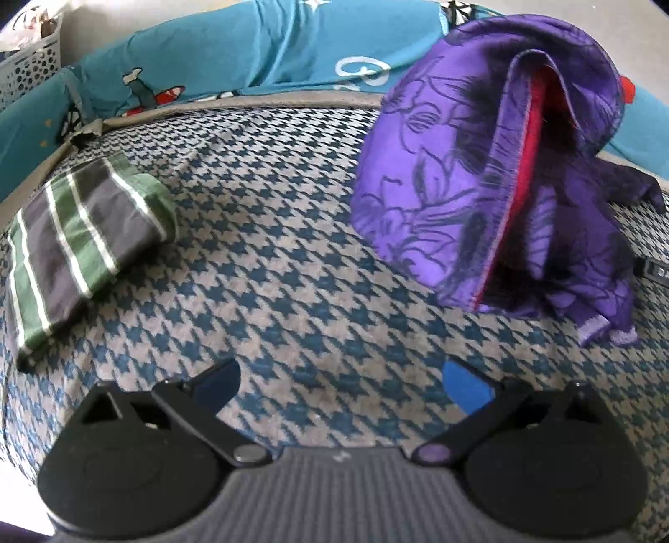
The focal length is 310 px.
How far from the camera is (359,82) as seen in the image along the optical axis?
37.4cm

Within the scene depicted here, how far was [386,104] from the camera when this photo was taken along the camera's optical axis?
0.645ft

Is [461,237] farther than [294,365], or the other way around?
[294,365]

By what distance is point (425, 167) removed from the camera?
16.6cm

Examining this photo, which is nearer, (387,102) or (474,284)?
(474,284)

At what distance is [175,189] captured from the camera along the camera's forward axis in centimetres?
27.0

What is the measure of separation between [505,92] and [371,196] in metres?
0.124

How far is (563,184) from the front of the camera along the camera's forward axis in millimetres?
166

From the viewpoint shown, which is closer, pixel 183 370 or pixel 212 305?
pixel 183 370

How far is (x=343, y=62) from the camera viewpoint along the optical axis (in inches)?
14.13

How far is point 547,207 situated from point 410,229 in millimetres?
77

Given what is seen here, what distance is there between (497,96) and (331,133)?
20.6cm

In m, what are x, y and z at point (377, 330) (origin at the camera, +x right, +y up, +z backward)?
(0.021, -0.026, -0.186)

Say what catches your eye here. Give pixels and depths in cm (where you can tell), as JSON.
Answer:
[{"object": "white perforated basket", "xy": [29, 67]}, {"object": "purple garment", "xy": [481, 176], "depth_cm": 14.5}]

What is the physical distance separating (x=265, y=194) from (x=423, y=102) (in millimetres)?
157

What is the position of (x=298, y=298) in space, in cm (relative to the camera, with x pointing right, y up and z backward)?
(-2.9, -0.7, -19.9)

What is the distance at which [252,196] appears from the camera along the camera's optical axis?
26.2 centimetres

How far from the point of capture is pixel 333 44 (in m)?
0.343
